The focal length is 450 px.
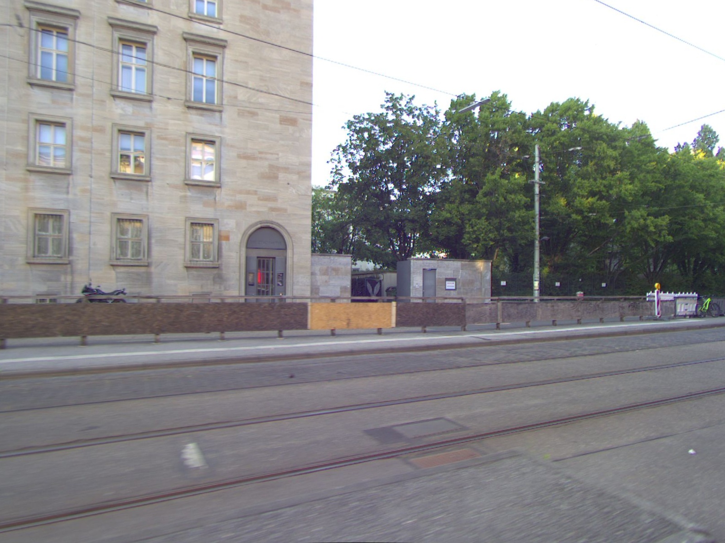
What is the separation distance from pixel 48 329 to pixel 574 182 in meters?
30.3

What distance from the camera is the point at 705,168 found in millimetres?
33958

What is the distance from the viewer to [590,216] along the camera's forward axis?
31026 millimetres

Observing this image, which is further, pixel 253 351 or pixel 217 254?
pixel 217 254

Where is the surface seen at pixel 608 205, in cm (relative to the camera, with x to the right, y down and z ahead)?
(1895, -491, 3443)

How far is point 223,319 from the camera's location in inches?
421

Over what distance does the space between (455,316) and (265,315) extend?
5.81 m

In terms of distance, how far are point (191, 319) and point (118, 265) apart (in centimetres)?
1387

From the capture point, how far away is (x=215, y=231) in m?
23.3

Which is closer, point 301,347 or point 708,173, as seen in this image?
point 301,347

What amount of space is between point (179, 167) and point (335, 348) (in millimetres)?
17315

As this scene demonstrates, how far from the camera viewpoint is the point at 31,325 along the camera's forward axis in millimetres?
9138

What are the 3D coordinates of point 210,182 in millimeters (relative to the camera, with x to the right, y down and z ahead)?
(-7904, -4444, 23241)

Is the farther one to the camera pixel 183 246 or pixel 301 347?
pixel 183 246

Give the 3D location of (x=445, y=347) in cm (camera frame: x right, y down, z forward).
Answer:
(192, 170, 1037)

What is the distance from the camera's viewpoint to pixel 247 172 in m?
24.0

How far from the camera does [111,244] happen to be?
21572 millimetres

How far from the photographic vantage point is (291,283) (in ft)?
81.2

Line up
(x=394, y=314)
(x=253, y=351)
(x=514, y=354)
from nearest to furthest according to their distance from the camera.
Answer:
(x=253, y=351) → (x=514, y=354) → (x=394, y=314)

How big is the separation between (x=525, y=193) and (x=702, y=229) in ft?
42.4

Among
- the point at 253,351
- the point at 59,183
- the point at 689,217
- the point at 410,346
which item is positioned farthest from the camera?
the point at 689,217

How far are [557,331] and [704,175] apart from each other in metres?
31.1

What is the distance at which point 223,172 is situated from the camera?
928 inches
